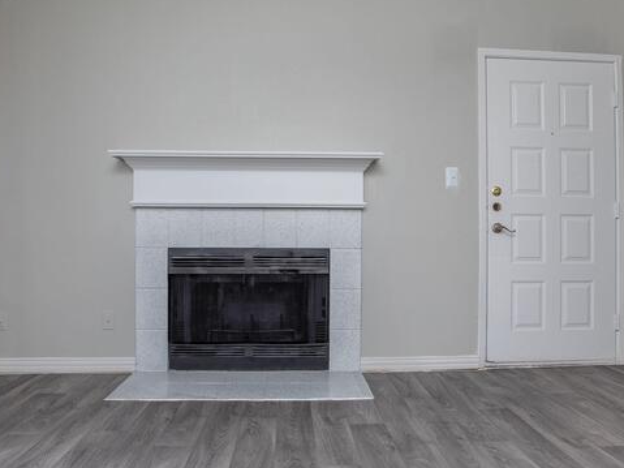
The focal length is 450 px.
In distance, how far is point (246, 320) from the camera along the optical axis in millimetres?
2820

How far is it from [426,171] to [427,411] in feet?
4.87

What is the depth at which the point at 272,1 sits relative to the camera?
2896 mm

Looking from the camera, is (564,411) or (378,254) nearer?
(564,411)

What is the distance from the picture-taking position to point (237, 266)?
280cm

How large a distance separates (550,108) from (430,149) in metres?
0.87

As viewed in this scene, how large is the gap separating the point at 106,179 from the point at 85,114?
43 cm

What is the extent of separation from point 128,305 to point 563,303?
283cm

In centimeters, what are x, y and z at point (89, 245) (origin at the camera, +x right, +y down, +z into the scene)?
(-139, 7, 280)

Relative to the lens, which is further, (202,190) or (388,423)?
(202,190)

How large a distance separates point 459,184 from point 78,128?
245 cm

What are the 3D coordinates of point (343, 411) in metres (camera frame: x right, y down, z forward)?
(0.15, 0.87, 2.20)

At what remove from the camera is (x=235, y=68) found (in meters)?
2.87

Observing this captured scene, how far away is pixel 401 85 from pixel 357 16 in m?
0.53

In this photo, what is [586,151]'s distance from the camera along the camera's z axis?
10.0ft

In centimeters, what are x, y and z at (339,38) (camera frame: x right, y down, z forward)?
(17, -126, 291)

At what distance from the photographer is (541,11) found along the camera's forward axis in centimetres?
304

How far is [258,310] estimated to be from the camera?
2.83 metres

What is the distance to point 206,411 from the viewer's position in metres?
2.19

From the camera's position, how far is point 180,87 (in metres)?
2.86

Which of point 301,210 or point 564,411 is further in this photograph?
point 301,210
